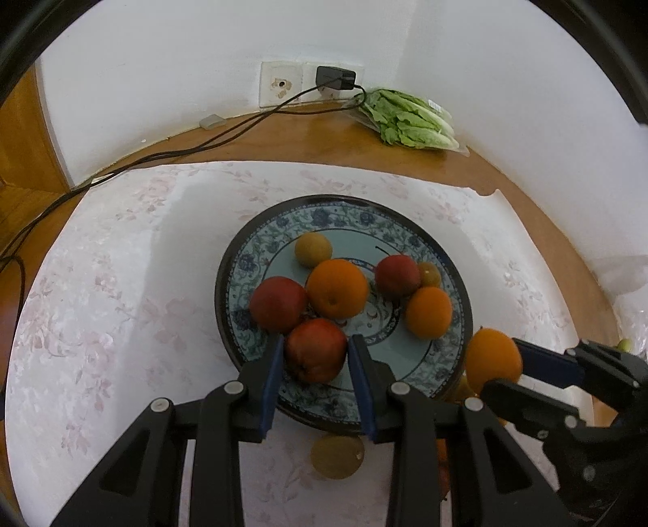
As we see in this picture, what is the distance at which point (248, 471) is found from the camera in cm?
10.0

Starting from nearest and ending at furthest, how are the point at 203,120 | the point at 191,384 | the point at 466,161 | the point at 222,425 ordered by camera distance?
the point at 222,425 → the point at 191,384 → the point at 203,120 → the point at 466,161

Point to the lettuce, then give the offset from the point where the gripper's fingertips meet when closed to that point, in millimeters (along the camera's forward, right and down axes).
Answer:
(409, 119), offset (205, 160, -300)

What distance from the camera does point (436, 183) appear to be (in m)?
0.306

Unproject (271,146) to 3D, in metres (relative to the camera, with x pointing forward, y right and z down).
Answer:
(0.288, -0.054, -0.169)

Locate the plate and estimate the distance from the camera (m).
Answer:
(239, 259), 0.157 m

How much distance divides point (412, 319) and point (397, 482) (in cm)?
11.2

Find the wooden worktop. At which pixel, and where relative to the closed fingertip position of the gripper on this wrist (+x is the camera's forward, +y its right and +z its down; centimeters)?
(324, 129), offset (20.9, 1.7, -26.5)

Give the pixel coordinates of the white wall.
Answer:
(162,81)

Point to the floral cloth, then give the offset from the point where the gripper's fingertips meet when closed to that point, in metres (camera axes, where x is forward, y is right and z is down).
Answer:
(121, 283), offset (0.015, -0.142, -0.031)

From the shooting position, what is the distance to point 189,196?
20.9cm

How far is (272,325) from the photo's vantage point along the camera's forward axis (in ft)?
0.420

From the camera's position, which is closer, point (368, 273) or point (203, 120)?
point (368, 273)

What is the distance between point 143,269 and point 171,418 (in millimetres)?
136

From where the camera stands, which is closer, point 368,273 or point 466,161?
point 368,273

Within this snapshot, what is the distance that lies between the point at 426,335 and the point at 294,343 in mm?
85

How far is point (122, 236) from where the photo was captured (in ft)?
0.556

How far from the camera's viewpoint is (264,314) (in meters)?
0.127

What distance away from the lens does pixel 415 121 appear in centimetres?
33.9

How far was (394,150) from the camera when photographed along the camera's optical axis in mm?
338

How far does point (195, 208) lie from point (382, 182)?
0.664ft

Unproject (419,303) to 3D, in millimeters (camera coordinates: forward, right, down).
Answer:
(143, 65, 15)
